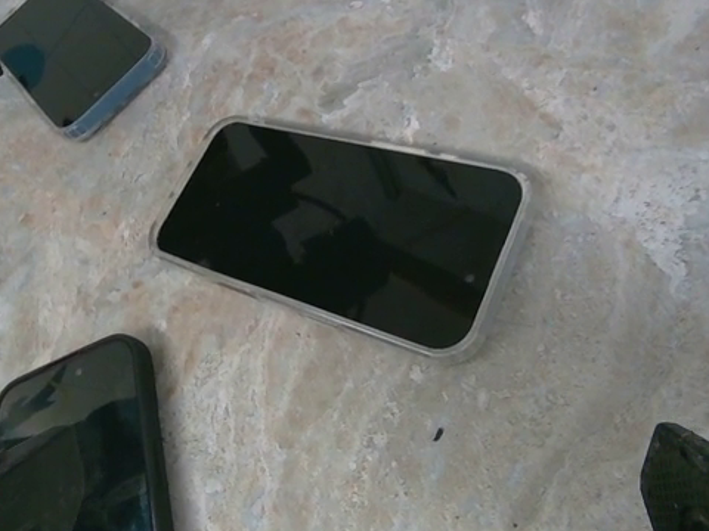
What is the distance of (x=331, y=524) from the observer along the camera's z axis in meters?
0.189

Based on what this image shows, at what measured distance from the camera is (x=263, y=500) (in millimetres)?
200

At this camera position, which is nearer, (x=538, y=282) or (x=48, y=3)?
(x=538, y=282)

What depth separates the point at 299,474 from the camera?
20.0 centimetres

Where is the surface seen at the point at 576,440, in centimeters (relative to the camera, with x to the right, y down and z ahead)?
(6.7, 5.3, 17.5)

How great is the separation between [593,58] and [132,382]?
0.724 feet

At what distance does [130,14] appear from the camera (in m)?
0.345

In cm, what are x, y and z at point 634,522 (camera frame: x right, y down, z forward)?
(7.8, 7.2, 16.3)

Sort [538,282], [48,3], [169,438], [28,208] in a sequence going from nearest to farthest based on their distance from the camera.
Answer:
[538,282] < [169,438] < [28,208] < [48,3]

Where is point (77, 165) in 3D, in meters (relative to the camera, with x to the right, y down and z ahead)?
(-0.147, -0.053, 0.304)

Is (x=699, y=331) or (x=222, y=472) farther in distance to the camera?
(x=222, y=472)

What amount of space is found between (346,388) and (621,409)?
0.291 ft

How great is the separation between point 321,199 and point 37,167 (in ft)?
0.609

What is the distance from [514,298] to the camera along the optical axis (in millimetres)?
199

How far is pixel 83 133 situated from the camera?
30.8 centimetres

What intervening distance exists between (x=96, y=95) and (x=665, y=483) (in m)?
0.312

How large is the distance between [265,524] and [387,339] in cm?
7.5

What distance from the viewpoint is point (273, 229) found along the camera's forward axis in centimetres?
23.0

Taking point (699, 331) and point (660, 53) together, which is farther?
point (660, 53)

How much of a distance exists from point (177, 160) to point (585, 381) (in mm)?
206

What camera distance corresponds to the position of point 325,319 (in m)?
0.205

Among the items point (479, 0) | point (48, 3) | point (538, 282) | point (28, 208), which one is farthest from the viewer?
point (48, 3)

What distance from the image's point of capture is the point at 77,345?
254 mm
